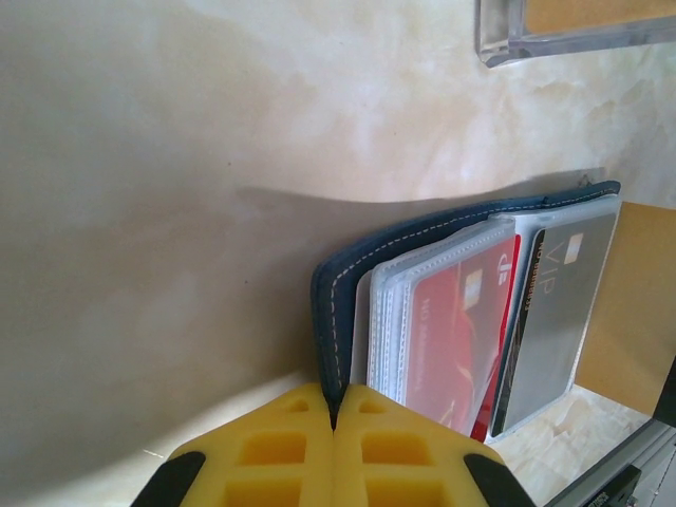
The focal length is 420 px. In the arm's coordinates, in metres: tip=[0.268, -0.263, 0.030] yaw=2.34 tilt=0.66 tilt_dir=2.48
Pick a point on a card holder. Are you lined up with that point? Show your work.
Card holder: at (336, 277)
Where the gripper would land if lowered straight down: (295, 372)
Offset right in the picture ~ 0.004 m
Offset up in the picture ~ 0.030 m
Picture right, in the arm's axes = (cos(yaw), sin(yaw)) = (cos(2.34), sin(2.34)) = (-0.696, 0.718)
Picture up, in the arm's axes = (-sin(yaw), cos(yaw)) = (-0.718, -0.696)
Move = offset right * picture right + offset up * picture up = 0.004 * (-0.696, 0.718) + 0.030 * (-0.718, -0.696) = (-0.024, -0.018) m
New position = tip + move = (0.268, -0.263) + (-0.024, -0.018) = (0.244, -0.281) m
Distance to move = sqrt((-0.024)**2 + (-0.018)**2) = 0.030 m
Lined up (within 0.02 m)? 0.030 >= 0.02, so no
